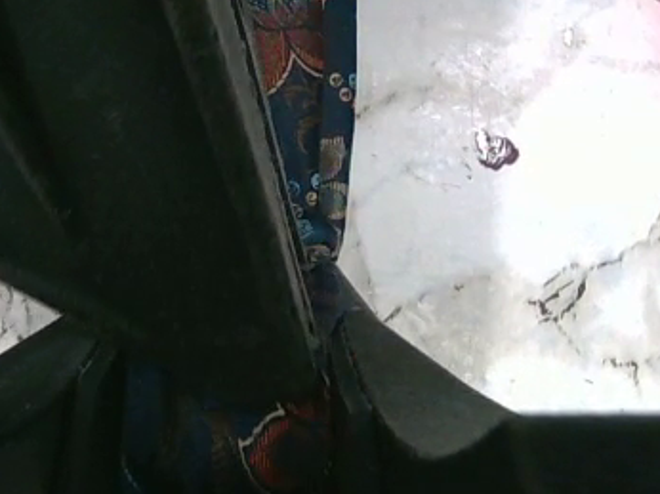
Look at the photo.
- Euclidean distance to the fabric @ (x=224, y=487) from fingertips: 44 mm
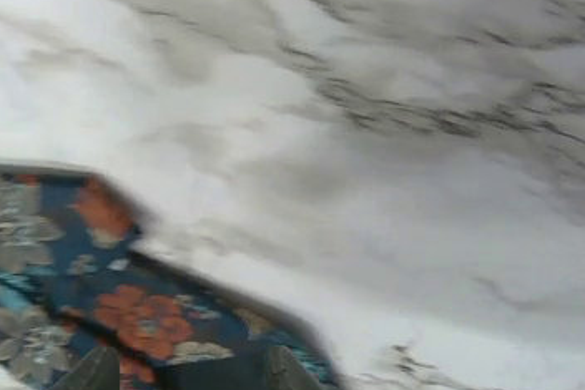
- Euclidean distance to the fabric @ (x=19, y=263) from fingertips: 78 mm
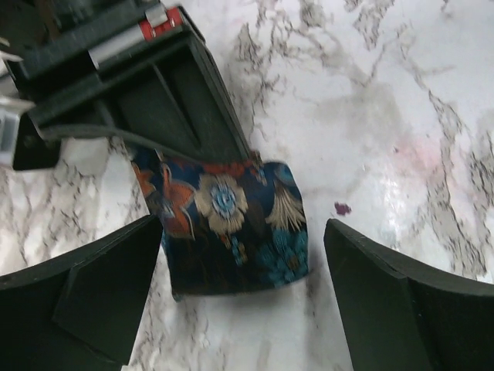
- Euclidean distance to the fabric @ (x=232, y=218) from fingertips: 27 mm
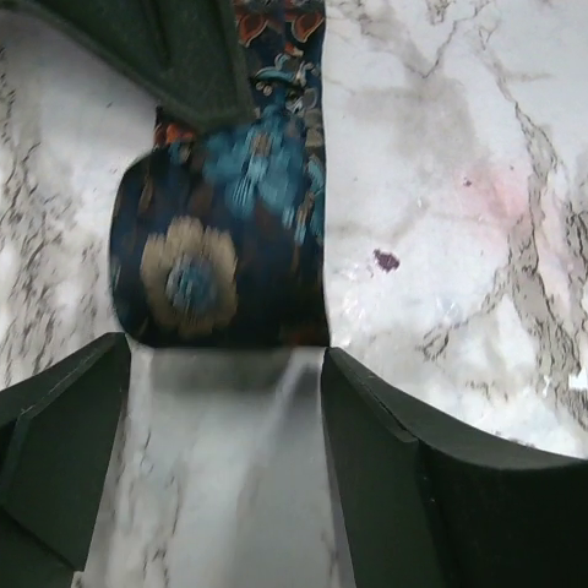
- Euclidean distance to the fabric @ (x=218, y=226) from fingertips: 46 mm
